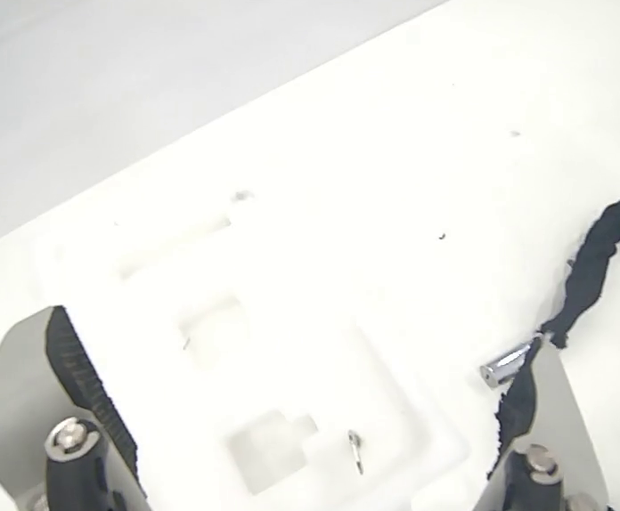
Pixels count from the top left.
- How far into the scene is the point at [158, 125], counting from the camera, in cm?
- roughly 133.7 cm
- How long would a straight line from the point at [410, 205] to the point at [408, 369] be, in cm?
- roughly 14.4 cm
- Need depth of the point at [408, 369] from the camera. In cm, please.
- roughly 29.9 cm
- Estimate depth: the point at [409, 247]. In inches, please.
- roughly 13.8 in
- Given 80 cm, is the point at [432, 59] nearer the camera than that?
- yep
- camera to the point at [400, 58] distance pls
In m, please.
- roughly 0.460 m
